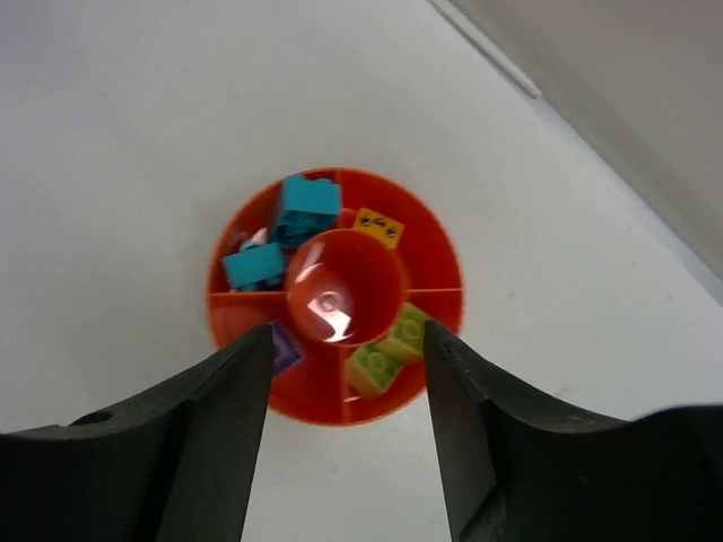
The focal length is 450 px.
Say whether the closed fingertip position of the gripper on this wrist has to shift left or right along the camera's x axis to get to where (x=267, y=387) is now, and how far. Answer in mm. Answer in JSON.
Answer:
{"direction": "left", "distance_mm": 25}

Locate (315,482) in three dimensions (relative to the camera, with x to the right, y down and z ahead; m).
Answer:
(-0.035, 0.151, 0.322)

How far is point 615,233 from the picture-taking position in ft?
1.315

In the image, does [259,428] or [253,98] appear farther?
[253,98]

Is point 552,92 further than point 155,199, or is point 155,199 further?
point 552,92

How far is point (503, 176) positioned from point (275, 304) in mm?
242

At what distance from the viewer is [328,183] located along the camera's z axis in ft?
0.883

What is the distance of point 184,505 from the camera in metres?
0.077

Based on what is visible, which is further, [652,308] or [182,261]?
[652,308]

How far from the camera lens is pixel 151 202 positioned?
13.07 inches

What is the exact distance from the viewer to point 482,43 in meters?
0.413

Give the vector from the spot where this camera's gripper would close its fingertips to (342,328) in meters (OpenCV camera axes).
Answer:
(-0.006, 0.011, 0.099)

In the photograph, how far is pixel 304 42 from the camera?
0.375 m

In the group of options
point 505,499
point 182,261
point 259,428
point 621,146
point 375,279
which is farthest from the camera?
point 621,146

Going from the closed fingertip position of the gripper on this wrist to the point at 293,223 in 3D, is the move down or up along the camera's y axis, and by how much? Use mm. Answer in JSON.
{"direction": "up", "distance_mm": 49}

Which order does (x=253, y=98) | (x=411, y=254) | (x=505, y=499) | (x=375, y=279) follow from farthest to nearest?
(x=253, y=98), (x=411, y=254), (x=375, y=279), (x=505, y=499)

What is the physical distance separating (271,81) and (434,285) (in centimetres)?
21.9

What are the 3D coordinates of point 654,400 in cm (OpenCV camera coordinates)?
(25.2, 10.9, 38.3)

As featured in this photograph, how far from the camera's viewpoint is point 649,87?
1.143 ft

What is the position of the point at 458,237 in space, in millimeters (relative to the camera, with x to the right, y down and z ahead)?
(78, -30, 372)

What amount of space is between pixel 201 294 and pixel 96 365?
85 mm

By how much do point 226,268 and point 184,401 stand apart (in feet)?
0.567

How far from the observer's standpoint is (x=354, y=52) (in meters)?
0.382

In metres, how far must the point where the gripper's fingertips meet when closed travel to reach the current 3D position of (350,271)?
0.109

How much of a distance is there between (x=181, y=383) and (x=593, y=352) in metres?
0.372

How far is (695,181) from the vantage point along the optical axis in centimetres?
38.5

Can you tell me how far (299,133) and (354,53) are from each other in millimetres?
90
